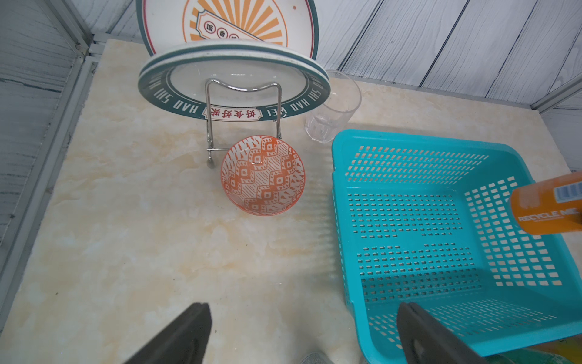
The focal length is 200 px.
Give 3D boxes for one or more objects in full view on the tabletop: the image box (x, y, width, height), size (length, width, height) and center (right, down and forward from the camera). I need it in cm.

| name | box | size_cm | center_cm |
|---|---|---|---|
| orange patterned bowl | [221, 136, 85, 80] | [11.5, 10.5, 4.7] | [-4.3, -0.3, 31.5] |

